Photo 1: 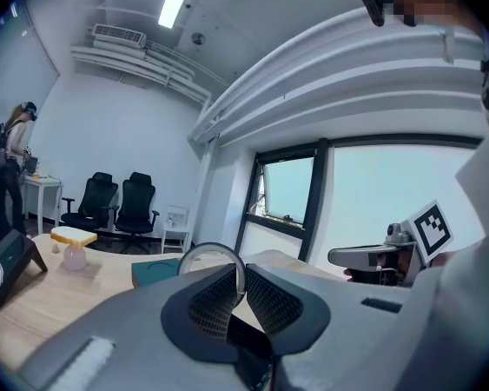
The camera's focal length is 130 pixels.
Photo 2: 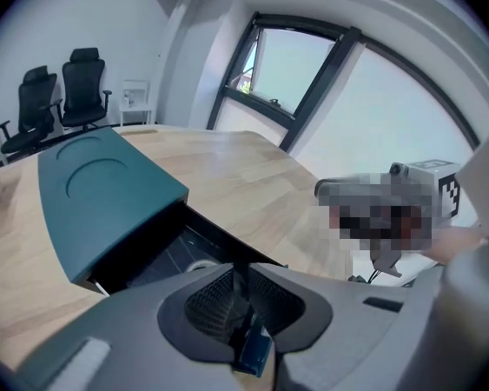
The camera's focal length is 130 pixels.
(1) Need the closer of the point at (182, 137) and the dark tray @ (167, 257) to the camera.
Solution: The dark tray @ (167, 257).
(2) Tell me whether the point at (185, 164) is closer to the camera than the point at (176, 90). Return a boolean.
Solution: True
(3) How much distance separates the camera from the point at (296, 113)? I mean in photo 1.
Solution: Somewhere near 3.7 ft.
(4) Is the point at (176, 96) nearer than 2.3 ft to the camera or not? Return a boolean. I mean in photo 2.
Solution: False
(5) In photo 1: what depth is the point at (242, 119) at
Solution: 5.3 ft.
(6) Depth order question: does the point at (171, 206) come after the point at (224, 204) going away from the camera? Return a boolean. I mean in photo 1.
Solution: True
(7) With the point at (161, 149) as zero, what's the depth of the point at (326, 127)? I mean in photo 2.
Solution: 1.8 ft behind.
